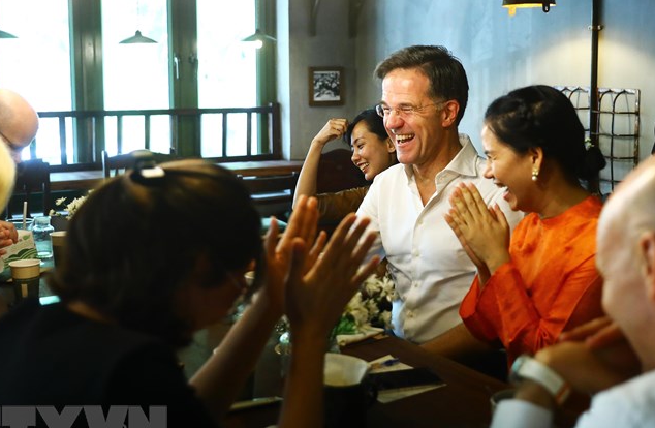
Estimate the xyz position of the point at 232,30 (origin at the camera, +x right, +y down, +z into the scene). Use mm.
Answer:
(-845, -1642, 7329)

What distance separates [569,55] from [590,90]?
30 centimetres

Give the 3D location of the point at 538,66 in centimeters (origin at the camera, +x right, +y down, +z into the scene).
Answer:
(137, -96, 524)

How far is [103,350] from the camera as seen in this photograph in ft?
3.45

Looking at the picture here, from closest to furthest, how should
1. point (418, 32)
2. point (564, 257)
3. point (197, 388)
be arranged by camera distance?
point (197, 388)
point (564, 257)
point (418, 32)

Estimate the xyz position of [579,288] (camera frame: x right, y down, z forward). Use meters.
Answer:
(0.60, 0.18, 1.93)

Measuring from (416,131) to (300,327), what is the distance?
141cm

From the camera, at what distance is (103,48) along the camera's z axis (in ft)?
22.4

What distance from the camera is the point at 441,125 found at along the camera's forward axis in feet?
8.74

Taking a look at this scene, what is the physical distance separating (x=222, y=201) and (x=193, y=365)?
0.78m

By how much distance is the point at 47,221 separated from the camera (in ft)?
13.3

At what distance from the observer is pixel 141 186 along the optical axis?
3.86 ft

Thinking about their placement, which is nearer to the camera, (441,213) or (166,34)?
(441,213)

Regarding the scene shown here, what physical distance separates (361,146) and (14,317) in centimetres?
254

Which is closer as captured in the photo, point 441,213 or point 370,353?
point 370,353

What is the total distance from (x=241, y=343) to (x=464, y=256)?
43.7 inches

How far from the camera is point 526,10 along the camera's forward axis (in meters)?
5.31

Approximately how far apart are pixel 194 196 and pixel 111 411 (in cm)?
31

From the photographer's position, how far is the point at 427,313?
2495mm

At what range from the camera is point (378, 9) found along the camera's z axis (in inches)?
280

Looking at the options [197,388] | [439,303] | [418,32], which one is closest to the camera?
[197,388]

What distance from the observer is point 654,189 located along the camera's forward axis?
985 mm

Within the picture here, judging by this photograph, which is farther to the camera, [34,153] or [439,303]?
[34,153]
